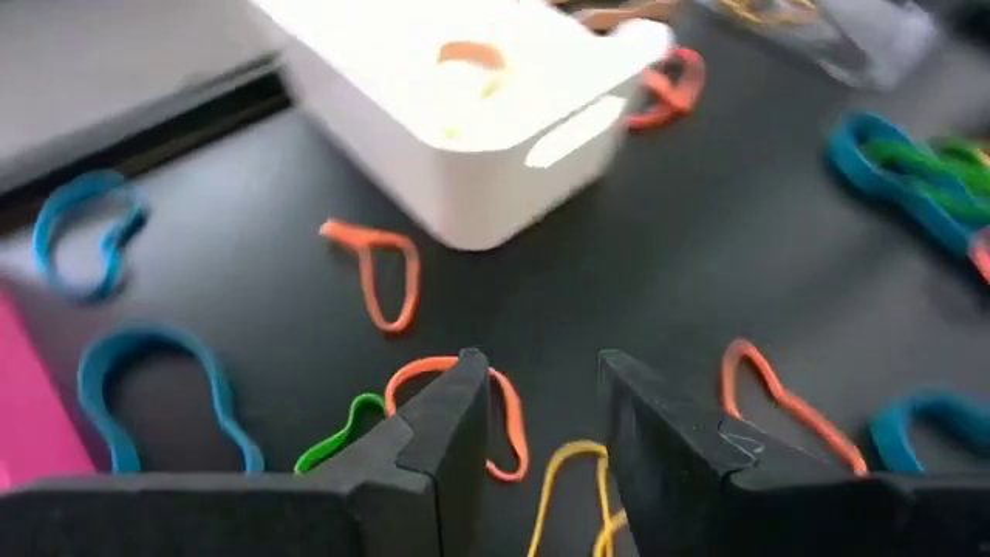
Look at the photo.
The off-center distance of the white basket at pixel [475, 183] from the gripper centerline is 2 cm left.
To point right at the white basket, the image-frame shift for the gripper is up.
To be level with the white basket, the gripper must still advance 12 cm.
